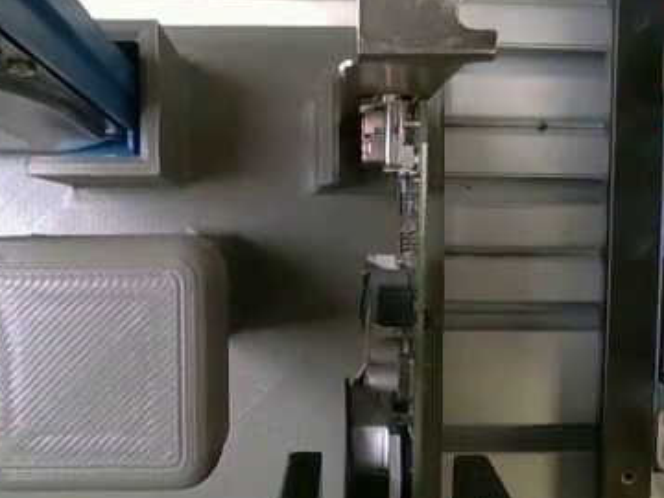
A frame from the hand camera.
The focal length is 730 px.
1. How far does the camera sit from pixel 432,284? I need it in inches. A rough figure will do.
9
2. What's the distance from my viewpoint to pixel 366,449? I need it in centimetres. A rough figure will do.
15
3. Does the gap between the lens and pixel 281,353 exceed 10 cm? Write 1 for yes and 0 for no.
1
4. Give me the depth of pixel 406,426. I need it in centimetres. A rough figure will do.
15
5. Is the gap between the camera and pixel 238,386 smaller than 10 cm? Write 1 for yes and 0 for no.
0
